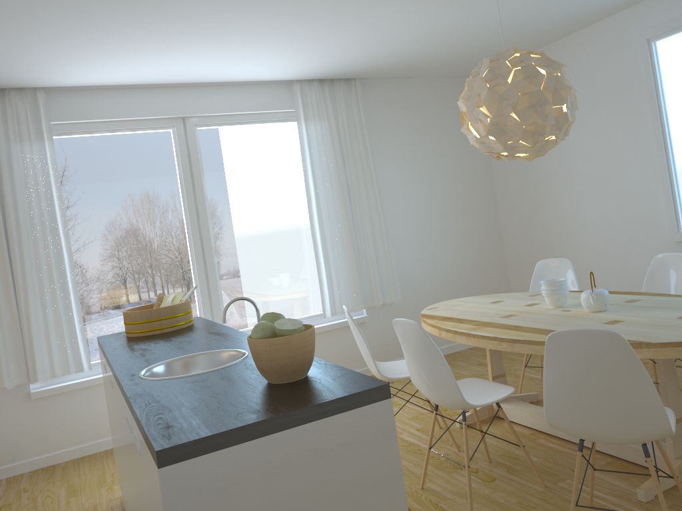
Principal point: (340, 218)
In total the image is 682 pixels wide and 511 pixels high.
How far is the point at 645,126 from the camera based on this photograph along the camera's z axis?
178 inches

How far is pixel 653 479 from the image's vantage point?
2.10 metres

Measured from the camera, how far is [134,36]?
3575 millimetres

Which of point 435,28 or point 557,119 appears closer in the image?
point 557,119

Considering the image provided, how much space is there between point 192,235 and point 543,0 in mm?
3163

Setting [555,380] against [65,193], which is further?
[65,193]

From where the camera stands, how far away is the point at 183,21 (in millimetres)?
3451

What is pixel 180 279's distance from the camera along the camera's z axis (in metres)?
4.78

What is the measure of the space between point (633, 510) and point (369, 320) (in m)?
3.01

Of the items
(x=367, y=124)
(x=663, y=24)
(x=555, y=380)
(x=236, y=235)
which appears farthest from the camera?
(x=367, y=124)

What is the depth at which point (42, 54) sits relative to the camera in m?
3.63

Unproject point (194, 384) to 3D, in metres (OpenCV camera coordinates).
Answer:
(-0.47, 0.53, 1.88)

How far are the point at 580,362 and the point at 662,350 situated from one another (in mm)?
530

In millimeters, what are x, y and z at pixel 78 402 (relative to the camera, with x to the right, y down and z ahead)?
(-1922, 1351, 4312)

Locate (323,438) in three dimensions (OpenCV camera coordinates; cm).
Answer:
(-4, 55, 147)

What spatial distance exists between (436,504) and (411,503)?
4.8 inches

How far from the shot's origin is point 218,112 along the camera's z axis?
493 centimetres

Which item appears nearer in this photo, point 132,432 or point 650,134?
point 132,432

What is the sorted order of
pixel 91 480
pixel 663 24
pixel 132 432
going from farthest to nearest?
pixel 663 24
pixel 91 480
pixel 132 432

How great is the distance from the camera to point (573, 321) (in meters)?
2.98

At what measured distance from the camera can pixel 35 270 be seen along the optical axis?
4.18 meters

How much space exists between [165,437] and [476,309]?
8.80 ft

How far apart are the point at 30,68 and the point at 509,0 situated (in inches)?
126
